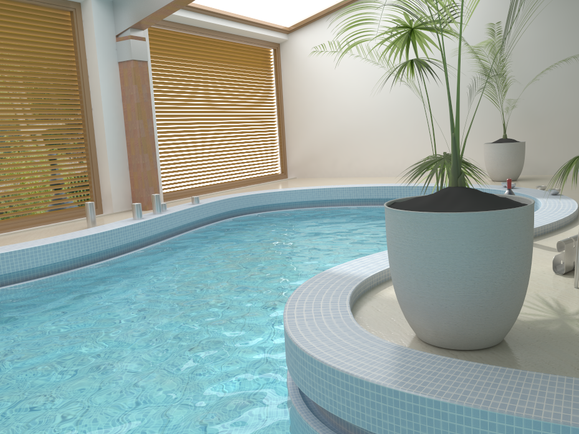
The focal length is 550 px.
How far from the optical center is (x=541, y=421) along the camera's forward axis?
1.73m

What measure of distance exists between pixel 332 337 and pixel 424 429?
0.66 metres

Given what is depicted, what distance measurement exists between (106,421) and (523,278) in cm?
198

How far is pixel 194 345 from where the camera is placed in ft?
11.3

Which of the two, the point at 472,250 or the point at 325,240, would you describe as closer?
the point at 472,250

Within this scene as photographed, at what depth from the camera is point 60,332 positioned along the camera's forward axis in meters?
3.82

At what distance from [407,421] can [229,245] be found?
4.71m

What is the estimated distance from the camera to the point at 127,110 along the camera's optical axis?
8.10 metres

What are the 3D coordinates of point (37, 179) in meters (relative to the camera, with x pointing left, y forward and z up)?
(3.45, 7.51, 0.51)

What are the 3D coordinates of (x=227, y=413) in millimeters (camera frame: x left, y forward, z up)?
(285, 2558, -909)

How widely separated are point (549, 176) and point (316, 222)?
15.1 feet

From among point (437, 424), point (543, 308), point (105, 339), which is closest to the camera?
point (437, 424)

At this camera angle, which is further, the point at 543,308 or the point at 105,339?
the point at 105,339

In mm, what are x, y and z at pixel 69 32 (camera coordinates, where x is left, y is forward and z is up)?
(3155, 7871, 2645)

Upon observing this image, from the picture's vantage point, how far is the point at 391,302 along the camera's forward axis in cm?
322

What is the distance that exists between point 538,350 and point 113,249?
4.94 metres

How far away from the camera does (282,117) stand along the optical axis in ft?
40.7

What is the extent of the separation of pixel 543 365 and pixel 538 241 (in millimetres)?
2540

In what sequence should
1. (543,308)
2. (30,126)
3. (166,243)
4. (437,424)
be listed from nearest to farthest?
(437,424) < (543,308) < (166,243) < (30,126)

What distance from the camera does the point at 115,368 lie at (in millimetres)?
3149

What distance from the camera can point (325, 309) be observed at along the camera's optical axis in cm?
290

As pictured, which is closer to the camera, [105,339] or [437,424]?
[437,424]

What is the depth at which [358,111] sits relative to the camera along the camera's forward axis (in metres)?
11.6
